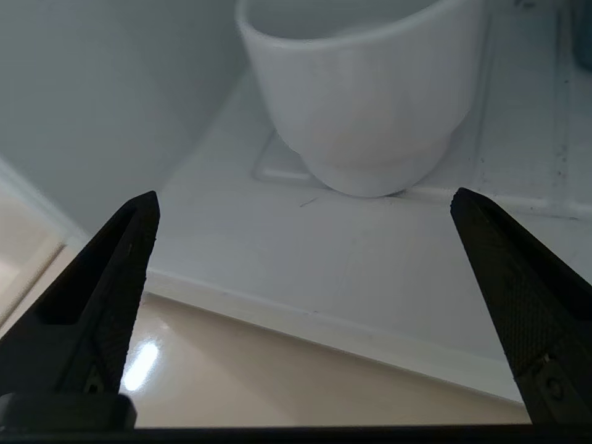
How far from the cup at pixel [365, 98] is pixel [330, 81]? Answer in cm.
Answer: 1.3 cm
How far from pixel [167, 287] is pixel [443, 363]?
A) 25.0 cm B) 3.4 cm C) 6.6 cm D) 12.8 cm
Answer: D
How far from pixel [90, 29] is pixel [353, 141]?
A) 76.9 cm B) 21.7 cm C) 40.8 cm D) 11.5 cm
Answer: D
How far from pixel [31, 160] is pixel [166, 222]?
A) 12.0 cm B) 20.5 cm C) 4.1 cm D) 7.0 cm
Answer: D
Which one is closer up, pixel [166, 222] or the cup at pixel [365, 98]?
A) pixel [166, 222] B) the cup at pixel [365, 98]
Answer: B
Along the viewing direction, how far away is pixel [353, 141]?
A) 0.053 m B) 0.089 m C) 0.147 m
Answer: C
